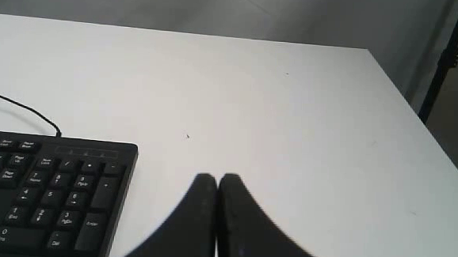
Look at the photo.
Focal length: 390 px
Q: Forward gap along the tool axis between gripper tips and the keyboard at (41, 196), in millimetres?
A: 176mm
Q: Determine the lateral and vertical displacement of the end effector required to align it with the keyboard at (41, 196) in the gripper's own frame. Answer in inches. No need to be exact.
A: 5in left and 4in down
